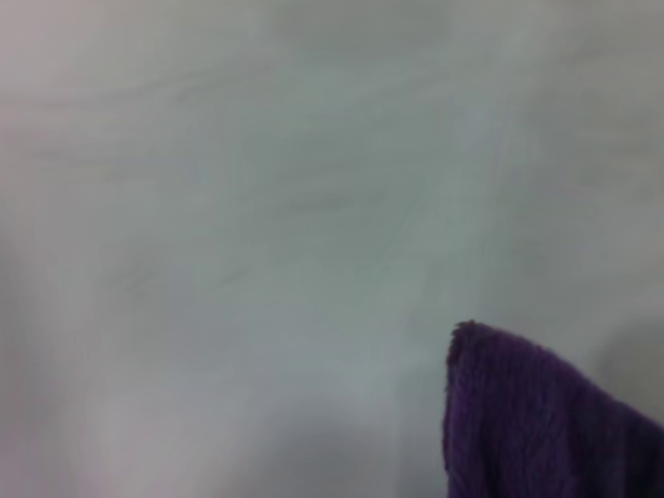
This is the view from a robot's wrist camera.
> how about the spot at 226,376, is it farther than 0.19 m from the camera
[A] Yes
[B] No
[A]
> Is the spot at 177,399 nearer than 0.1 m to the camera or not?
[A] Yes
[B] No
[B]
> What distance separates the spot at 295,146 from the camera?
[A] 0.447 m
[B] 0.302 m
[B]
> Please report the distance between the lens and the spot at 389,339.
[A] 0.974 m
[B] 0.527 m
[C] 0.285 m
[C]
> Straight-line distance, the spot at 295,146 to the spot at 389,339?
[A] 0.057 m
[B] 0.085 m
[B]
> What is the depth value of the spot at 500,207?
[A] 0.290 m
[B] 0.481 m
[A]
